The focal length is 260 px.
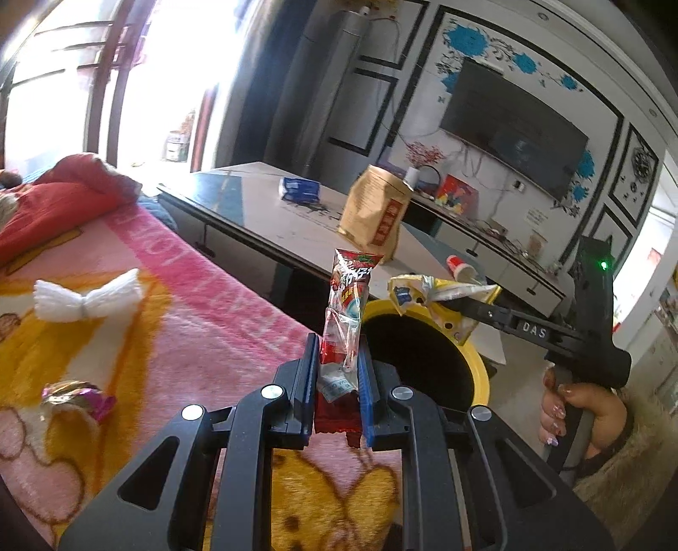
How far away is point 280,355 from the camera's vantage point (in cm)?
24.7

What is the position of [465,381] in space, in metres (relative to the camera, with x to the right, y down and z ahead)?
(0.235, 0.190, 0.415)

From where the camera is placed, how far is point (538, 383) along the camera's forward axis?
4.316 feet

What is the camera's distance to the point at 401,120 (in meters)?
1.92

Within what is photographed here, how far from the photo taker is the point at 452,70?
1.53 meters

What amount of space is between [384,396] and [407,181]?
2055 millimetres

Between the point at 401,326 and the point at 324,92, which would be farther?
the point at 324,92

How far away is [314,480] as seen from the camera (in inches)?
6.13

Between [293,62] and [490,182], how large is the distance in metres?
1.88

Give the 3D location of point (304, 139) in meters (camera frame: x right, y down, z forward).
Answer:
(-0.282, -1.165, 1.943)

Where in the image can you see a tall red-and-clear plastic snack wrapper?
[348, 314]

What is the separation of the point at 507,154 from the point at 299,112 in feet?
5.73

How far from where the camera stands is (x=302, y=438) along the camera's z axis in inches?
2.46

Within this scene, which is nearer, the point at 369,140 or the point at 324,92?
the point at 324,92

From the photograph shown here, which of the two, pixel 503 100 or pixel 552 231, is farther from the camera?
pixel 552 231

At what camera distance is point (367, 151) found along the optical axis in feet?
7.08

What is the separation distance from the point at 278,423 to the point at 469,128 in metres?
2.31

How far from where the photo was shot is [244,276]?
78.5 centimetres
